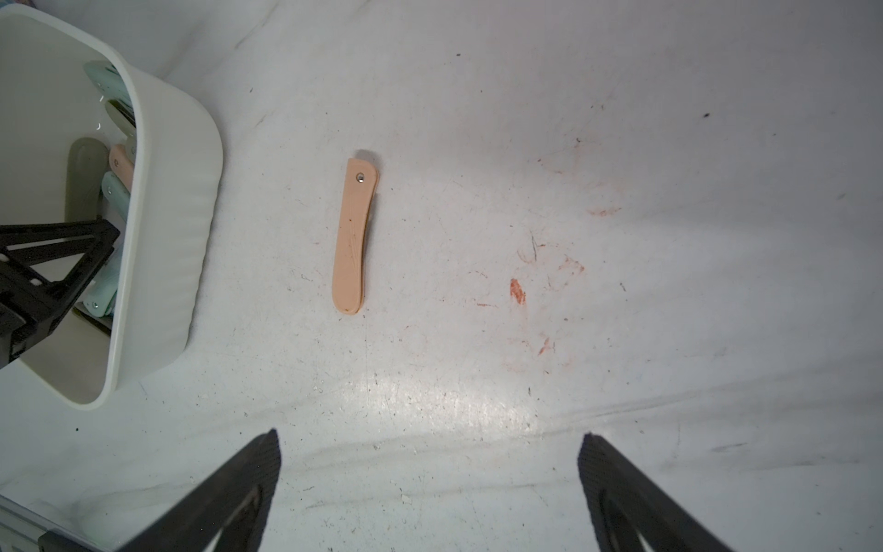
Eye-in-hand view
> How far left or right, up or down, and forward or back must the fingertips move to reach the white storage box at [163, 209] (mm)?
To get to the white storage box: 176 mm to the left, 33 mm up and 136 mm forward.
